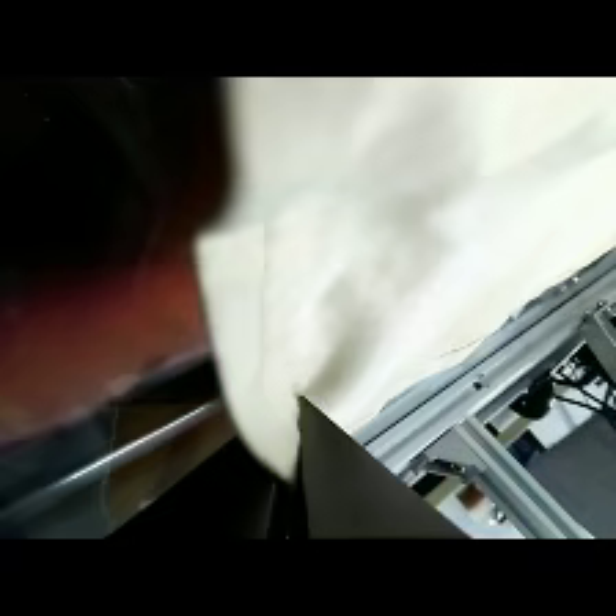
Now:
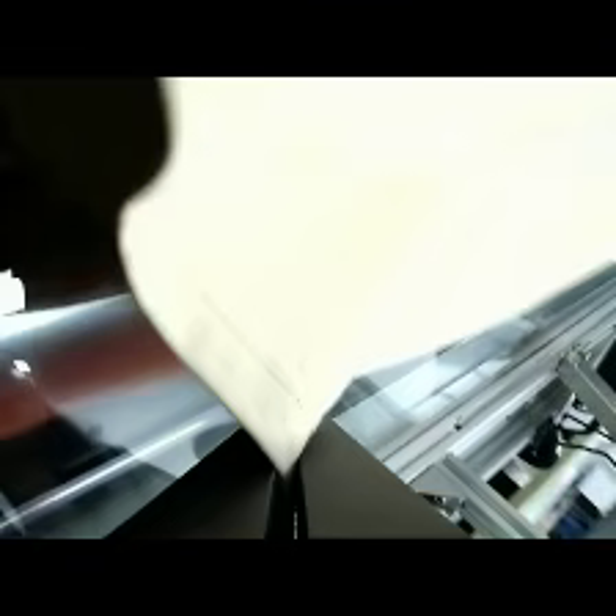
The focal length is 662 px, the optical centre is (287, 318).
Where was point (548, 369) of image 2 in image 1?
[571, 327]
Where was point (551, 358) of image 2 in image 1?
[575, 315]
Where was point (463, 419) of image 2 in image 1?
[484, 377]
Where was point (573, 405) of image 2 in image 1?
[571, 359]
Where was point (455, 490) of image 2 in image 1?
[473, 457]
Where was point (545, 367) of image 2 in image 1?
[569, 323]
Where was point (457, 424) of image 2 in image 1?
[477, 382]
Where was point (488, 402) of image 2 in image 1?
[510, 360]
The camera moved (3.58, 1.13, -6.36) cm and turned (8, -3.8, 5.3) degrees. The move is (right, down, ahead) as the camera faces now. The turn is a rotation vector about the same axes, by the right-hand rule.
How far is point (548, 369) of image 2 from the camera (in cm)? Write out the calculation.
Match in image 1: (571, 327)
Lens distortion: small
Corrected for the turn = (571, 327) rotated by (-8, 3.8, -5.3) degrees = (631, 392)
Parallax in x = 631 - 548 = 83 px
Pixels from centre = 631 - 287 = 344 px
Depth = (focal length × move right - pixels from centre × move ahead) / parallax = (662 × 3.58 - 344 × (-6.36)) / 83 = (2369.96 - (-2187.84)) / 83 = 4557.8 / 83 = 54.9 cm
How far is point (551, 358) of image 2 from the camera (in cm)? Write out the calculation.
Match in image 1: (575, 315)
Lens distortion: small
Corrected for the turn = (575, 315) rotated by (-8, 3.8, -5.3) degrees = (634, 379)
Parallax in x = 634 - 551 = 83 px
Pixels from centre = 634 - 287 = 347 px
Depth = (focal length × move right - pixels from centre × move ahead) / parallax = (662 × 3.58 - 347 × (-6.36)) / 83 = (2369.96 - (-2206.92)) / 83 = 4576.88 / 83 = 55.1 cm
